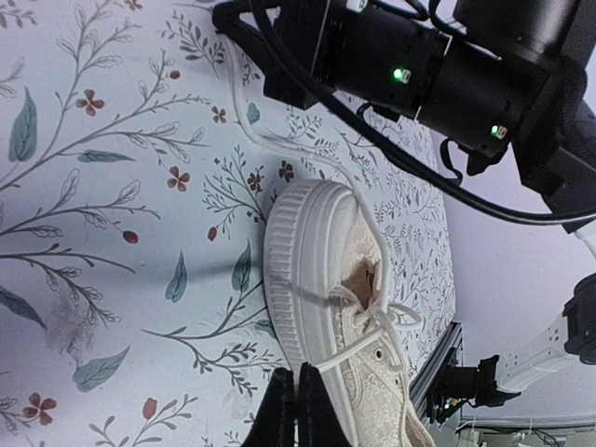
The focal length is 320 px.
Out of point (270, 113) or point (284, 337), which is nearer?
point (284, 337)

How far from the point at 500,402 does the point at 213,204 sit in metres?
0.561

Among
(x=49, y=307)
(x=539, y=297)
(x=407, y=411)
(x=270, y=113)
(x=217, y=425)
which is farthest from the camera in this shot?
(x=539, y=297)

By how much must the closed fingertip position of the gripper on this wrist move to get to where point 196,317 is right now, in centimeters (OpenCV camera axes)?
(-5.3, 0.0, 6.3)

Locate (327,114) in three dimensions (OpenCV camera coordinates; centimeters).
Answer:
(3.1, -10.2, 29.7)

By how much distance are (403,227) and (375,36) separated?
12.36 inches

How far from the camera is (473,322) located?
0.668 meters

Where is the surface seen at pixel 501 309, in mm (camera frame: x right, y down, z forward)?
(489, 215, 624)

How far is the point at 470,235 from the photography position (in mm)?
661

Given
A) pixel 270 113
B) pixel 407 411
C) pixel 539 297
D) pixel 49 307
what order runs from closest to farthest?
pixel 49 307
pixel 407 411
pixel 270 113
pixel 539 297

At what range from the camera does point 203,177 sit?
175 millimetres

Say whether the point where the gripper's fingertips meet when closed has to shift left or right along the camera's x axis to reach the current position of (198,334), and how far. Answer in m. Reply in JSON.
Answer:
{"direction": "left", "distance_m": 0.052}

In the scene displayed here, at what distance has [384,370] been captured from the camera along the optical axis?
186 mm

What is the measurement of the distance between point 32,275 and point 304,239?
14.0 cm

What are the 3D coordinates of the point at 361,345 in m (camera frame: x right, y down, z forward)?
(0.039, 0.074, 0.175)

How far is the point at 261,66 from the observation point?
185 millimetres

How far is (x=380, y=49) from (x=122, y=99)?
5.28 inches

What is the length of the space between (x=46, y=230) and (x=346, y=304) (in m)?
0.162

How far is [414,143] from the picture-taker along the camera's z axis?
53.3 cm

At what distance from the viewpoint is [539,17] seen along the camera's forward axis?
89 millimetres

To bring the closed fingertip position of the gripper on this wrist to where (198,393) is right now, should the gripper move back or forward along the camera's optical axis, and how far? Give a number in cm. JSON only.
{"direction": "forward", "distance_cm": 5.4}

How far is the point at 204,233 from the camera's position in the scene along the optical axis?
171 millimetres

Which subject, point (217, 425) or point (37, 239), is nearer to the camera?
point (37, 239)

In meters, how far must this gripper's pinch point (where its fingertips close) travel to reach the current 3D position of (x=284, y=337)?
0.102

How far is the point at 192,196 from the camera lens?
16.8 cm

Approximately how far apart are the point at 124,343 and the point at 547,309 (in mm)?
804

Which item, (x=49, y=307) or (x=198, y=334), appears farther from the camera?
(x=198, y=334)
